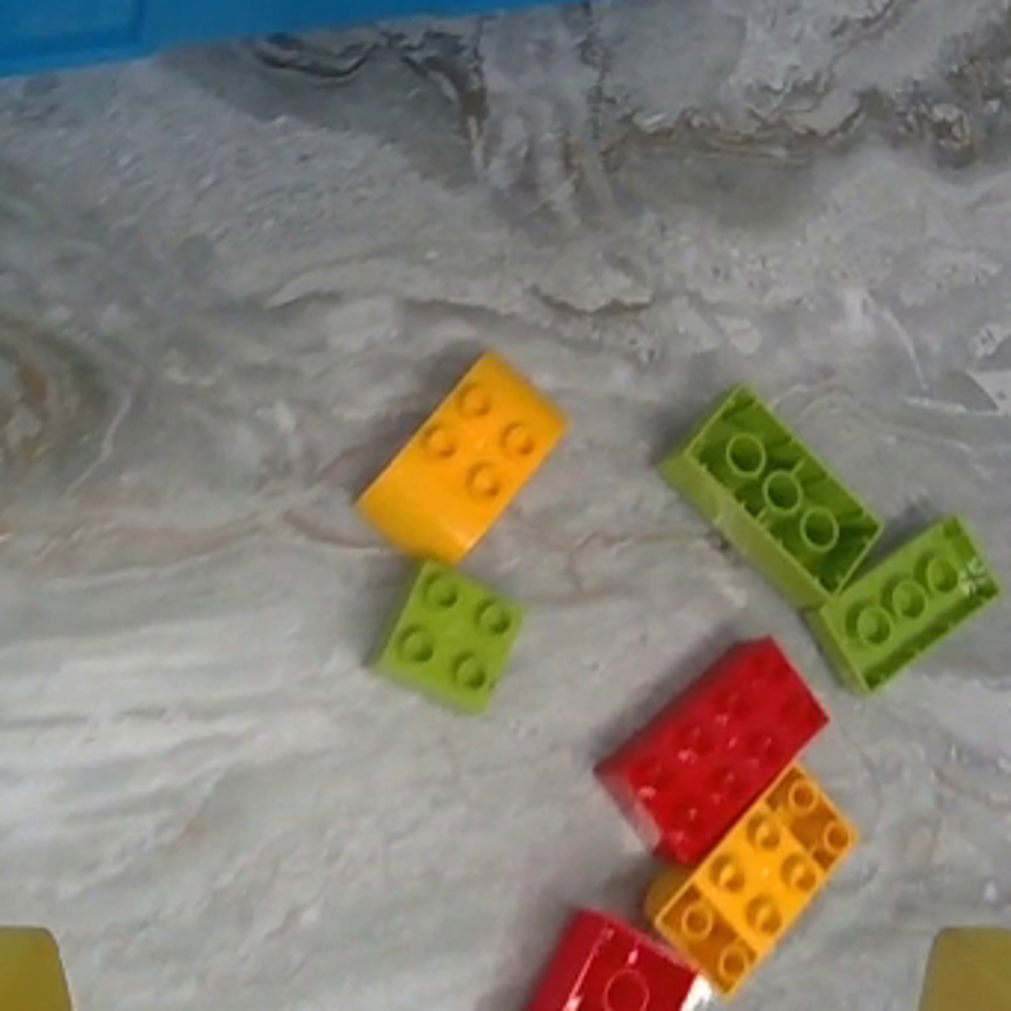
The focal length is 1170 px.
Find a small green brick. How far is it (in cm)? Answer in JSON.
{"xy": [452, 635], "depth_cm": 31.0}
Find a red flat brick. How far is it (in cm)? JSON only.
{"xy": [710, 745], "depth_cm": 32.7}
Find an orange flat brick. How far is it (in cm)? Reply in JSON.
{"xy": [463, 455], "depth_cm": 31.9}
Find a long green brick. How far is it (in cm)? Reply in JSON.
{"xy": [772, 493], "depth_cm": 35.7}
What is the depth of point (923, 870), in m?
0.37
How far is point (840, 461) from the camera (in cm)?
38.0
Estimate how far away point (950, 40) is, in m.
0.42
